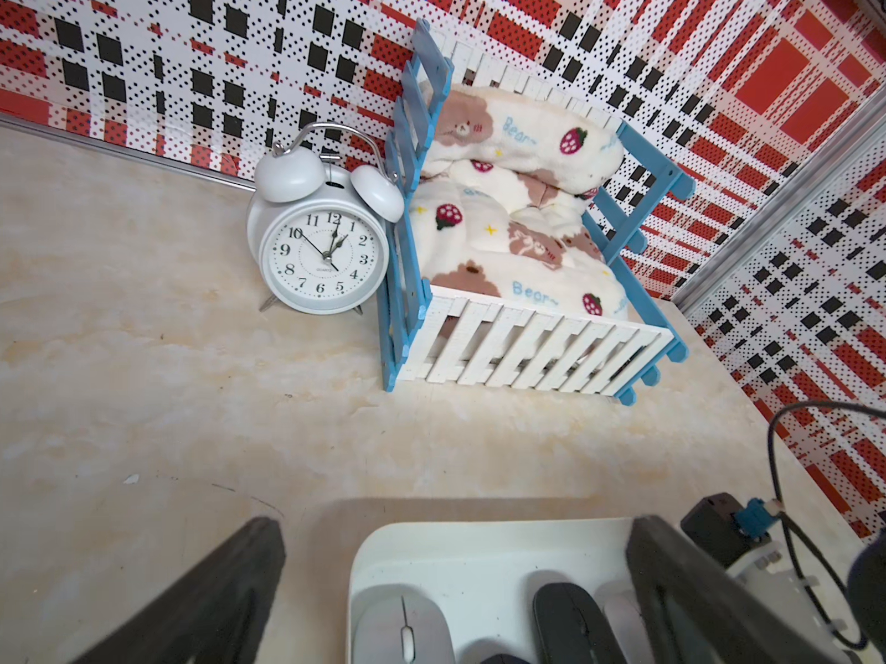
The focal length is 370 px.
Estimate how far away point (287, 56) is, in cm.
41.1
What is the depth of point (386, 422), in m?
0.311
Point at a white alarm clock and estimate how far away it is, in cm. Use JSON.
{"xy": [318, 211], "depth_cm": 28.8}
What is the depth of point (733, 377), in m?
0.653
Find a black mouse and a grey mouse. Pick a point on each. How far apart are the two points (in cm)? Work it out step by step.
Black mouse: at (573, 628), depth ≈ 24.3 cm
Grey mouse: at (403, 630), depth ≈ 20.9 cm
Offset across the image ≈ 11.0 cm
Depth offset = 24.3 - 20.9 = 3.4 cm
Straight-line distance = sqrt(offset across the image^2 + depth offset^2) = sqrt(11.0^2 + 3.4^2) = 11.5 cm
